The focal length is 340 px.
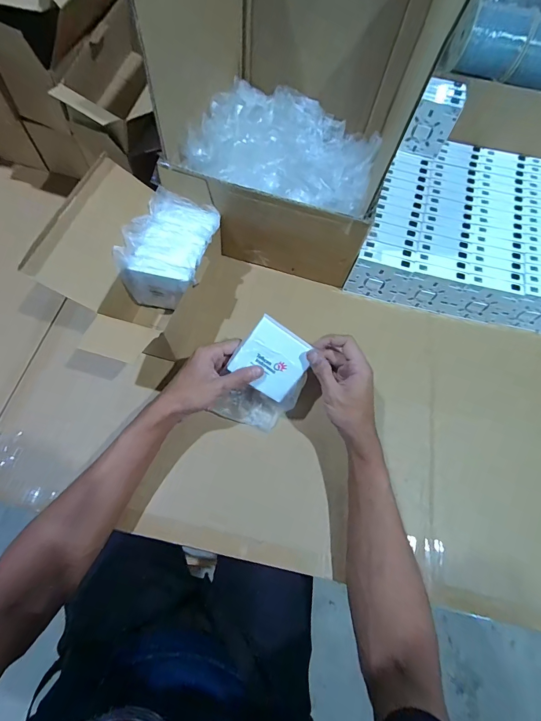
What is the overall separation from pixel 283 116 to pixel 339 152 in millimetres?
118

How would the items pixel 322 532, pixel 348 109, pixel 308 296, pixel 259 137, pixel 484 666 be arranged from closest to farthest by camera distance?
pixel 322 532, pixel 259 137, pixel 348 109, pixel 308 296, pixel 484 666

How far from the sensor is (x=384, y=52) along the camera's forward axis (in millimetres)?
533

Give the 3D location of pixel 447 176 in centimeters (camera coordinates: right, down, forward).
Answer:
(31.2, -32.5, 60.0)

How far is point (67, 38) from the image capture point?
0.450 m

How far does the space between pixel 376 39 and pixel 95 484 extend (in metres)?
0.741

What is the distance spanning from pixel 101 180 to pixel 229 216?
0.178m

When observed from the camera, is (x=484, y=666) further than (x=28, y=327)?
Yes

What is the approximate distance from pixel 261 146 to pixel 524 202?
466 millimetres

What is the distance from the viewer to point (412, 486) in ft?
1.544

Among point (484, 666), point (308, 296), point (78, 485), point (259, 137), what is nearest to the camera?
point (78, 485)

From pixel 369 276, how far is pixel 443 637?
1181 mm

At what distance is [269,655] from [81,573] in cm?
24.4

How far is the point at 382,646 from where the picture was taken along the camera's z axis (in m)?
0.346

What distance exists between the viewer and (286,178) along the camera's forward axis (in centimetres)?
54.2

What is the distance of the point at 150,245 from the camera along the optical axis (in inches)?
18.41

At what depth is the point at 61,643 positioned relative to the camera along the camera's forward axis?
449mm

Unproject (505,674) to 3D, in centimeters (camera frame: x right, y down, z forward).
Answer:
(70.2, 93.8, 101.8)

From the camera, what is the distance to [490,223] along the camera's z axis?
0.567m

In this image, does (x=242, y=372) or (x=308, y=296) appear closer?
(x=242, y=372)

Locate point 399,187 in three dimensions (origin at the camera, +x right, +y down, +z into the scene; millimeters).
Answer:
(220, -296, 581)

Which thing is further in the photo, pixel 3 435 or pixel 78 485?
pixel 3 435

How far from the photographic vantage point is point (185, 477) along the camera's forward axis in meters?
0.452
